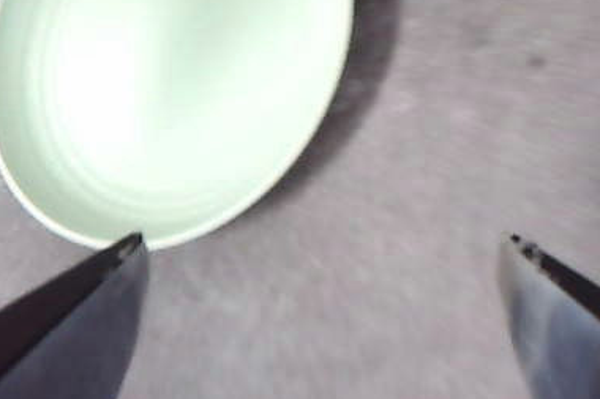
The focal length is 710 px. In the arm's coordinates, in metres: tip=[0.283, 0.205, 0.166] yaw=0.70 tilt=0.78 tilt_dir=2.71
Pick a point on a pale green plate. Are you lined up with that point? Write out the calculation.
Pale green plate: at (171, 22)
Going straight down, the gripper lands at: (483, 301)
Error right in the image ≈ -0.143 m
Error up in the image ≈ 0.133 m
Image right, in the arm's axes = (cos(yaw), sin(yaw)) = (cos(0.70), sin(0.70)) = (0.765, 0.644)
Image up, in the arm's axes = (-sin(yaw), cos(yaw)) = (-0.644, 0.765)
Move = error right × image right + error up × image up = -0.143 × (0.765, 0.644) + 0.133 × (-0.644, 0.765) = (-0.195, 0.010) m
Target = tip + move = (0.283, 0.205) + (-0.195, 0.010) = (0.088, 0.215) m
Length of the move = √((-0.195)² + 0.010²) = 0.195 m
Lined up (within 0.02 m)? 0.195 ≥ 0.02, so no
